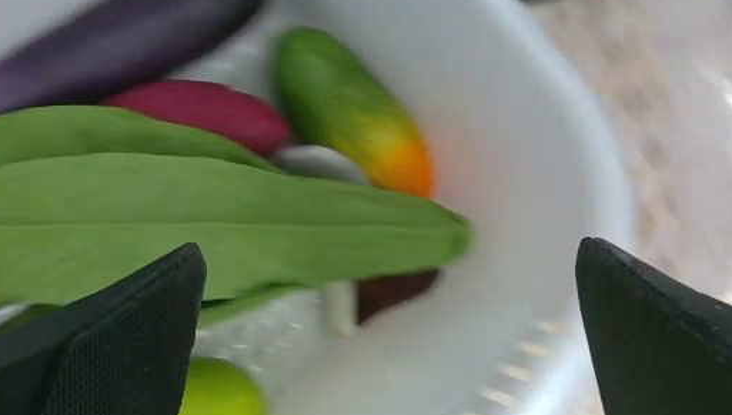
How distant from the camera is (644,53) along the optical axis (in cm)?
46.6

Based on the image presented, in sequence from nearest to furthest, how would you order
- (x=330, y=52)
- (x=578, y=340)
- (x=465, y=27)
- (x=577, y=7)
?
(x=578, y=340), (x=465, y=27), (x=330, y=52), (x=577, y=7)

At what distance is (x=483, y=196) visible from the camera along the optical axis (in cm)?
31.4

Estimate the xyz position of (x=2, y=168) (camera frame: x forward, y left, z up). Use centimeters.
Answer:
(25.3, 14.6, 1.6)

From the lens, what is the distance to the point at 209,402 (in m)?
0.275

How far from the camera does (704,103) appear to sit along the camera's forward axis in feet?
1.571

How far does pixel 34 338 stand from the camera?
0.092 metres

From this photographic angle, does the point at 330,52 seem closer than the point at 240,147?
No

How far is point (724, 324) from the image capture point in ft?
0.300

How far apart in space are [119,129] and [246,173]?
0.064 metres

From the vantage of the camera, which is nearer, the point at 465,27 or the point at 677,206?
the point at 465,27

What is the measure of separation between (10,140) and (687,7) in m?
0.492

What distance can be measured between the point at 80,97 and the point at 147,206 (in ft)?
0.255

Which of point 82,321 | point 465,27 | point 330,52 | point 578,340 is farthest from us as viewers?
point 330,52

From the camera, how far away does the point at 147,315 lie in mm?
116

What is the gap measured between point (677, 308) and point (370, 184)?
0.230 metres

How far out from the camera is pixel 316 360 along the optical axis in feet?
1.157

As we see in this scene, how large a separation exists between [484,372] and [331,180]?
0.392 feet

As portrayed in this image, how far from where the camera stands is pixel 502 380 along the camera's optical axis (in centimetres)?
24.0

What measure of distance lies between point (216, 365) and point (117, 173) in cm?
9.8

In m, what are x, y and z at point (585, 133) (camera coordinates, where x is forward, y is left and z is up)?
(0.258, -0.094, 0.032)

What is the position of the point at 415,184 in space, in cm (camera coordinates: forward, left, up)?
(32.9, -2.7, 1.2)
